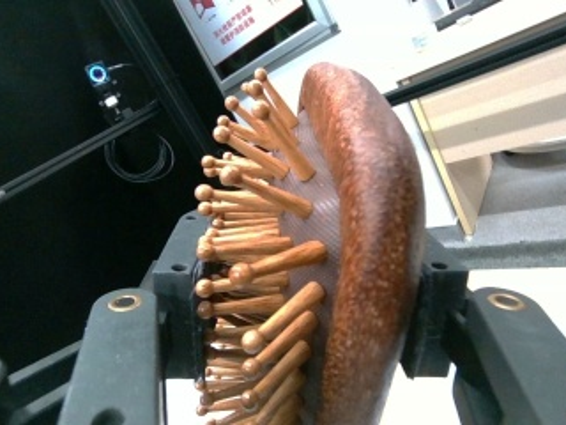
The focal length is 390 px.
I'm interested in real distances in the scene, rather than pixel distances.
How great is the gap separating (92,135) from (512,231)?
1571 mm

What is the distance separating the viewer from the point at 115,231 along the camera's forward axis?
1395 mm

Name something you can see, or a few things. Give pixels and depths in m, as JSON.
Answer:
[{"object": "hairbrush", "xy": [328, 257], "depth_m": 0.081}]

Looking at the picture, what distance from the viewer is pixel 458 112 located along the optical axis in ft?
4.29

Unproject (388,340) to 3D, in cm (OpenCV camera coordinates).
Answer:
(1.8, 2.2, 6.7)

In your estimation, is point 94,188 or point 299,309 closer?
point 299,309

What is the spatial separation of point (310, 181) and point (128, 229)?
1.47m

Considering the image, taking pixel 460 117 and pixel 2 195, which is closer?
pixel 2 195

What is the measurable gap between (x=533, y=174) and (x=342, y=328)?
75.49 inches

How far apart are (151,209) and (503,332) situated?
153.9cm

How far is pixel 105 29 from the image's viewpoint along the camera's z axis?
137.7 centimetres

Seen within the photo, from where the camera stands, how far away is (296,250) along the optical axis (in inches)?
3.27

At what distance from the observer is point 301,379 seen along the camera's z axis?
8.4 cm

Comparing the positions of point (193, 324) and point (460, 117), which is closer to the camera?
point (193, 324)

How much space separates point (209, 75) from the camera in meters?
1.42

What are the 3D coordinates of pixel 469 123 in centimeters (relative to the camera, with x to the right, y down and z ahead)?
(61.7, -29.7, 131.2)

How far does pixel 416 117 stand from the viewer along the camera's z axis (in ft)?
4.49

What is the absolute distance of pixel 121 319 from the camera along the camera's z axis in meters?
0.07
